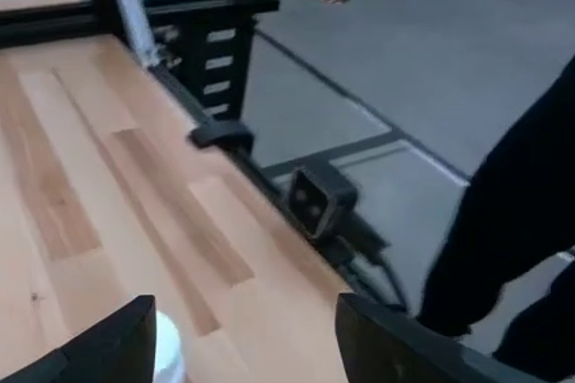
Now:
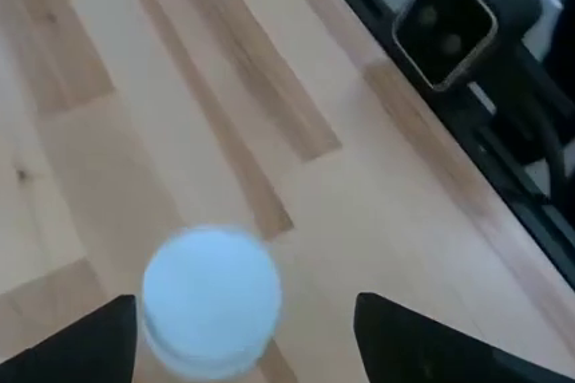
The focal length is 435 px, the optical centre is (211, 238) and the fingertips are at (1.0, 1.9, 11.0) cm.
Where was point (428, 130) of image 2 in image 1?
[314, 264]
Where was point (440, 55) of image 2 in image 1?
[311, 217]
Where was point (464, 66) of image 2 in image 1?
[323, 223]
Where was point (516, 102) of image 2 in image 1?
[364, 245]
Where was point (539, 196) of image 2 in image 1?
[391, 304]
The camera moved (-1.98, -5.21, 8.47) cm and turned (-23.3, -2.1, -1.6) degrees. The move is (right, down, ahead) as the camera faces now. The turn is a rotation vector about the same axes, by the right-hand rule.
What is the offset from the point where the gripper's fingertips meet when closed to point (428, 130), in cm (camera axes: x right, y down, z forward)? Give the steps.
In image 1: (314, 264)
Lens distortion: small
Corrected for the turn = (314, 264) rotated by (23.3, 2.1, 1.6) degrees = (340, 83)
Shift in x = 340 - 428 = -88 px
Pixels from centre = 340 - 211 = 129 px
Depth = (focal length · move right - pixels from centre · move ahead) / shift = (435 · (-1.98) - 129 · 8.47) / (-88) = (-861.3 - 1092.63) / (-88) = -1953.93 / (-88) = 22.2 cm
Right of the camera ≈ 11.2 cm
Down from the camera ≈ -5.6 cm
Offset = (right, down, depth) - fingertips = (11.2, -5.6, 22.2) - (1.0, 1.9, 11.0) = (10.2, -7.5, 11.2) cm
Would the fingertips close on that exact spot? no
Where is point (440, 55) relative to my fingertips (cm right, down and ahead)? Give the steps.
In image 1: (311, 217)
Lens distortion: small
Corrected for the turn = (311, 217) rotated by (23.3, 2.1, 1.6) degrees = (344, 28)
Shift in x = 344 - 440 = -96 px
Pixels from centre = 344 - 211 = 133 px
Depth = (focal length · move right - pixels from centre · move ahead) / shift = (435 · (-1.98) - 133 · 8.47) / (-96) = (-861.3 - 1126.51) / (-96) = -1987.81 / (-96) = 20.7 cm
Right of the camera = (x - centre x) · depth / focal length = (440 - 211) · 20.7 / 435 = 10.9 cm
Down from the camera = (y - centre y) · depth / focal length = (55 - 238) · 20.7 / 435 = -8.7 cm
Offset = (right, down, depth) - fingertips = (10.9, -8.7, 20.7) - (1.0, 1.9, 11.0) = (9.9, -10.6, 9.7) cm
Would the fingertips close on that exact spot? no
